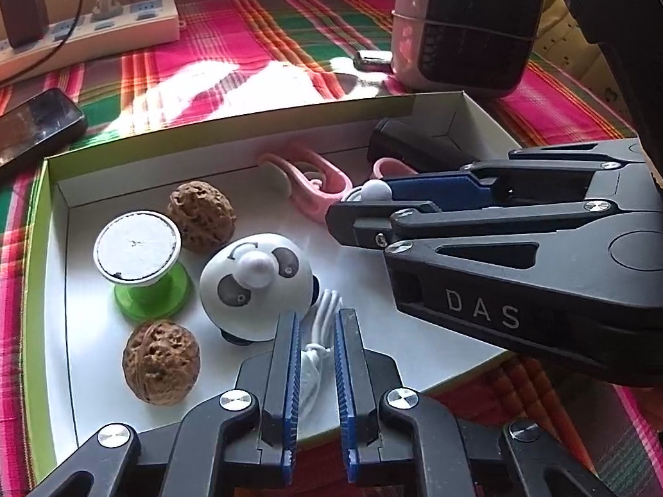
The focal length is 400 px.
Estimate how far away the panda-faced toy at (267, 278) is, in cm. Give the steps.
Physical size: about 4.4 cm
Endpoints: (210, 320), (302, 253)
Size in pixels = sqrt((302 - 210)^2 + (320 - 253)^2) = 114 px
Depth = focal length * physical size / size in pixels = 400 * 4.4 / 114 = 15.4 cm
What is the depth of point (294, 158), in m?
0.203
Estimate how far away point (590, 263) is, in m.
0.064
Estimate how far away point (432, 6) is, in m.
0.231
